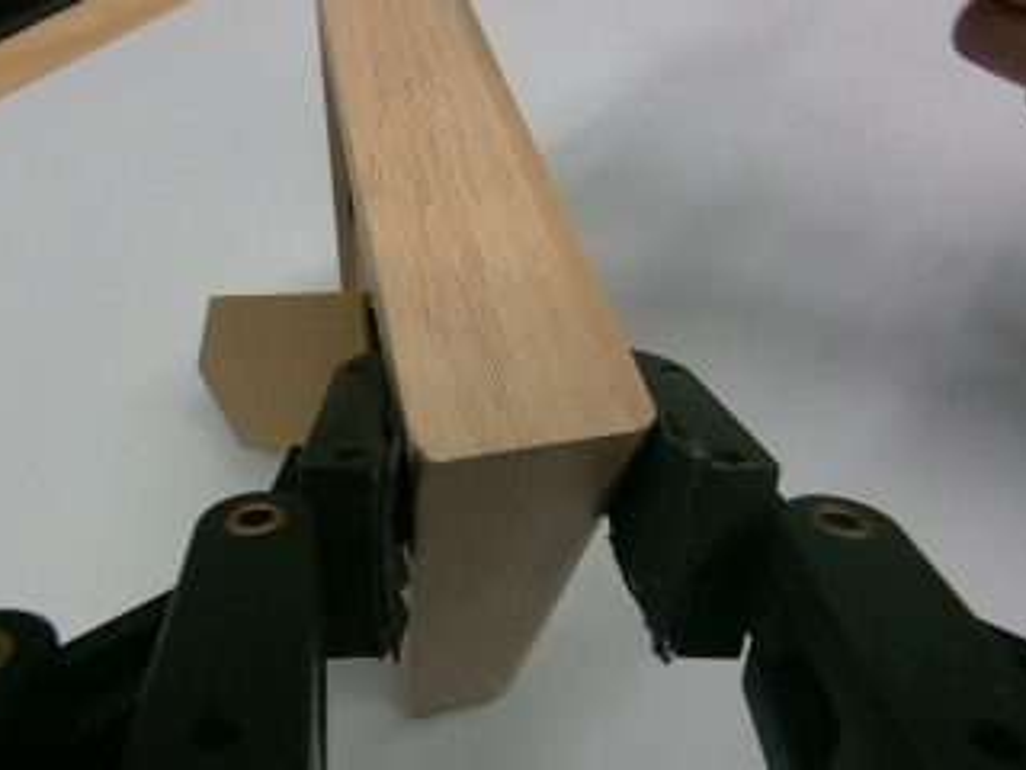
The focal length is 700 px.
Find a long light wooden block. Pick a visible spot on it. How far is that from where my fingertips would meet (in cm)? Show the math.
Where the fingertips would meet: pixel (505, 425), depth ≈ 11.2 cm
Long light wooden block: pixel (514, 380), depth ≈ 6.7 cm
Forward = object depth − fingertip depth = 6.7 − 11.2 = -4.5 cm
Right of the fingertips ≈ -0.3 cm
Down from the fingertips ≈ -0.7 cm
Distance = √(forward² + right² + down²) = √((-4.5)² + (-0.3)² + (-0.7)²) = 4.6 cm
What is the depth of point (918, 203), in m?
0.258
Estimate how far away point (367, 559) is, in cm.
7.1
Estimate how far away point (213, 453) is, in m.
0.212
